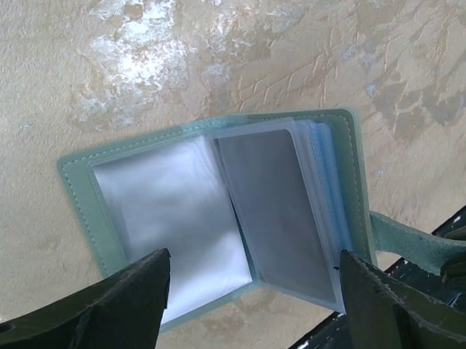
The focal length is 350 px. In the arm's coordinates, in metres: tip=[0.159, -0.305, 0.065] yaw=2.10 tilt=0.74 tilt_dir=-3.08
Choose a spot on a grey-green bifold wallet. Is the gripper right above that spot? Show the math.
Grey-green bifold wallet: at (254, 200)
Where the gripper would land: (224, 228)
Gap right in the picture ≈ 0.010 m
Gap up in the picture ≈ 0.019 m
Picture right, in the arm's axes = (cos(yaw), sin(yaw)) = (cos(2.10), sin(2.10)) = (-0.505, 0.863)
Picture up, in the arm's axes = (-sin(yaw), cos(yaw)) = (-0.863, -0.505)
Move = gap right * picture right + gap up * picture up = 0.010 * (-0.505, 0.863) + 0.019 * (-0.863, -0.505) = (-0.021, -0.001) m
New position = tip + move = (0.159, -0.305) + (-0.021, -0.001) = (0.138, -0.306) m
Distance to move = sqrt((-0.021)^2 + (-0.001)^2) = 0.021 m
Lined up (within 0.02 m)? 0.021 >= 0.02, so no
